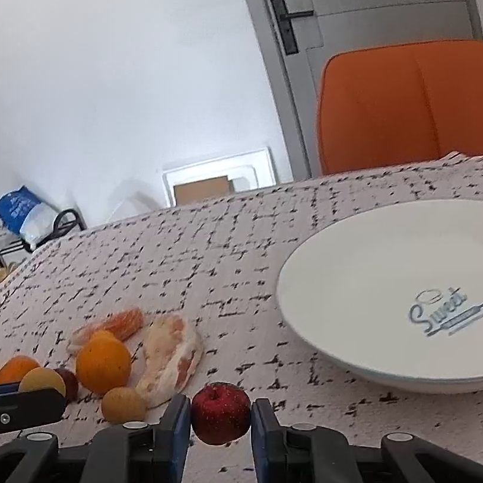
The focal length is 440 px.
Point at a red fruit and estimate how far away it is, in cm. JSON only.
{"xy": [219, 407], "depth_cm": 13.2}
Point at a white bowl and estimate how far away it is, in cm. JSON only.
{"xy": [460, 295], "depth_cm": 26.3}
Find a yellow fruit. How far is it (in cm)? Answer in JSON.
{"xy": [123, 405], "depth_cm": 24.8}
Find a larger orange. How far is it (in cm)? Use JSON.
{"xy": [104, 362], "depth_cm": 27.9}
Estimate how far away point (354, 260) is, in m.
0.312
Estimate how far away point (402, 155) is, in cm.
71.5
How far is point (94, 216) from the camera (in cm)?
201.5
